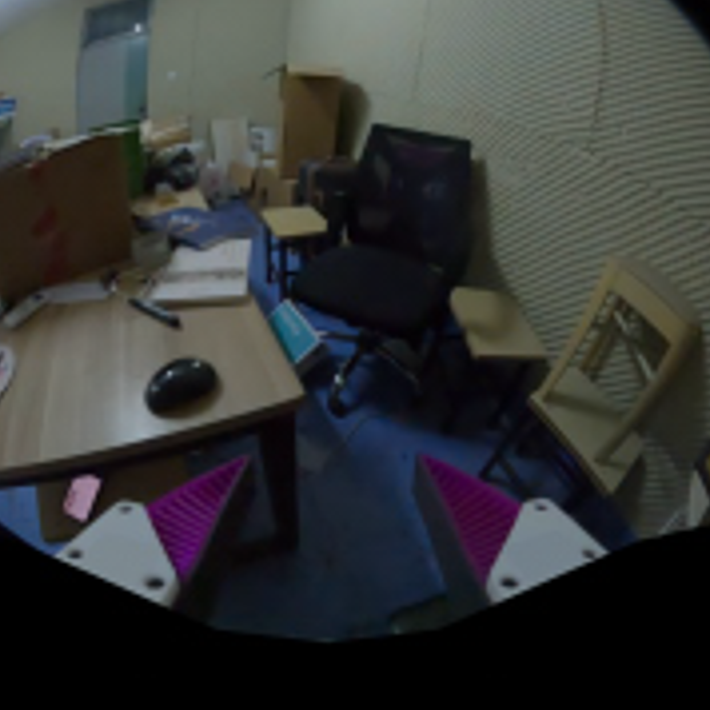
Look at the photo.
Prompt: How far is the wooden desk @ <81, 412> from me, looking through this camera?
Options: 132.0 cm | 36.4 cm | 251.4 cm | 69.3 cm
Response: 36.4 cm

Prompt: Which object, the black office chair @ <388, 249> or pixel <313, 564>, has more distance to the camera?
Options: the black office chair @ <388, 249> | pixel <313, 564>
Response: the black office chair @ <388, 249>

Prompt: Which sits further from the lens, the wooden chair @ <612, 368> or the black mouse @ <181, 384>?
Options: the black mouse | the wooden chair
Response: the wooden chair

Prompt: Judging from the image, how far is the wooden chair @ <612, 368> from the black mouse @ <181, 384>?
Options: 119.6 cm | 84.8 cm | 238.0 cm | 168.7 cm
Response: 119.6 cm

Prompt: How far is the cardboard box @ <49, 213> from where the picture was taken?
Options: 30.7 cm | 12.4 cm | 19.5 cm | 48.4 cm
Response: 48.4 cm

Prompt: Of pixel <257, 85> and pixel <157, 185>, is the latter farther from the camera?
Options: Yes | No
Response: No

